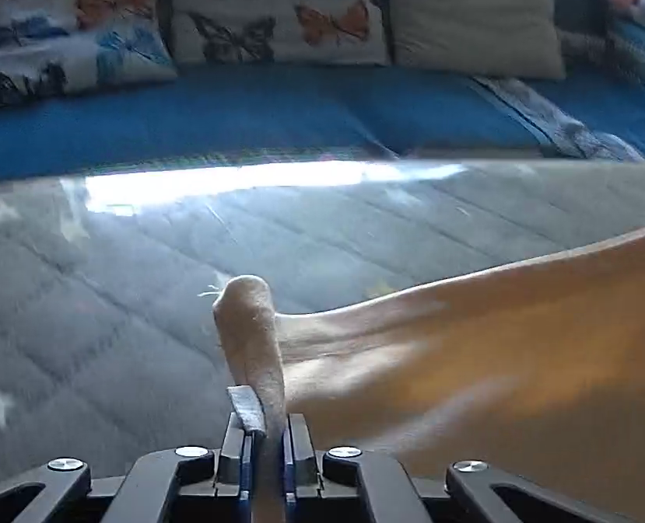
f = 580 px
how far away is the beige garment at (535, 340) from the camera in this shot
[inches] A rough figure will do. Digits only.
Answer:
8
Estimate the distance that separates point (234, 13) and the beige garment at (535, 340). [inches] A rough figure will do. Digits only.
Answer:
57
Estimate how far from the lens point (315, 12) is. [inches] A rough figure will do. Digits only.
Answer:
59
